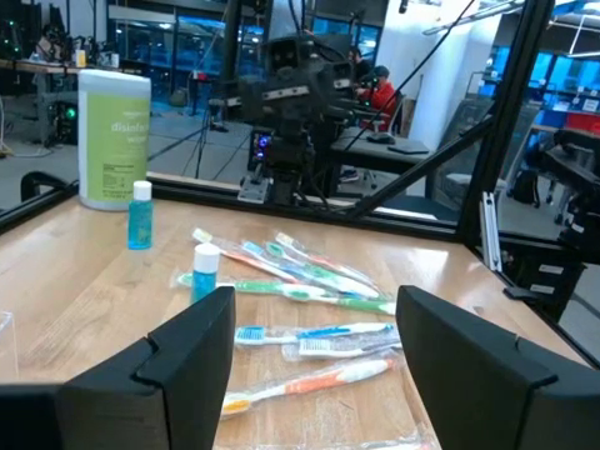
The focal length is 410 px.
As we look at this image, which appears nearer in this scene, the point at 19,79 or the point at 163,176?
the point at 163,176

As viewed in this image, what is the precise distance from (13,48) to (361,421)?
16.121 ft

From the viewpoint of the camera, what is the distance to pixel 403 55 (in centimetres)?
499.9

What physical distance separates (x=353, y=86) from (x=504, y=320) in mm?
371

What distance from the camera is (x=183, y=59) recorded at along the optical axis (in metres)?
4.674

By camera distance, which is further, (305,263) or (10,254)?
(305,263)

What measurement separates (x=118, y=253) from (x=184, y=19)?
488.5 cm

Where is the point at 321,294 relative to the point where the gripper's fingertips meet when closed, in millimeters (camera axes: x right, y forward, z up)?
(22, 388, -65)

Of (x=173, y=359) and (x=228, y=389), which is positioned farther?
(x=228, y=389)

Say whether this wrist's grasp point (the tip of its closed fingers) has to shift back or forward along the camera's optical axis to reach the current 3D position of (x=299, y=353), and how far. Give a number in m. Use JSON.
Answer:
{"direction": "forward", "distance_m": 0.271}

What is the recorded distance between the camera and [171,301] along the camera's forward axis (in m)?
0.432

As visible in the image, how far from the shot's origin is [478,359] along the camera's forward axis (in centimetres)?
7.1

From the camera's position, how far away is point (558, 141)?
0.787 m

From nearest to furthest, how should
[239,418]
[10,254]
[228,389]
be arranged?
[239,418], [228,389], [10,254]

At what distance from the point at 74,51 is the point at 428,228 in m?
5.060

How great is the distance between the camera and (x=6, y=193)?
2.778 meters

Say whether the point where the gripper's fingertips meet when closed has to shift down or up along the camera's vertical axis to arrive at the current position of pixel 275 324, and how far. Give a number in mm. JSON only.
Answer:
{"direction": "down", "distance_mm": 85}

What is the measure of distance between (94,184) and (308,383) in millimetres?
476

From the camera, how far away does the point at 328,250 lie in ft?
2.112

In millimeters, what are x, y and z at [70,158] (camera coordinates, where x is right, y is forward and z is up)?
(-2243, 3822, 654)

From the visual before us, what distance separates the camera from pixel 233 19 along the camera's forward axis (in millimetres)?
1284

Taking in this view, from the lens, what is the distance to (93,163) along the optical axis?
61.0cm

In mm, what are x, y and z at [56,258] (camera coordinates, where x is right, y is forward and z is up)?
(-296, 474, -40)

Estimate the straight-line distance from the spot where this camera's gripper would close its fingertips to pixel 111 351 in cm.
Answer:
30.1

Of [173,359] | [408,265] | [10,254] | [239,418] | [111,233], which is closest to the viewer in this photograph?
[173,359]

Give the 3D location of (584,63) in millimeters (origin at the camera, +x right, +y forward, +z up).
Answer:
(3146, 4655, 1795)
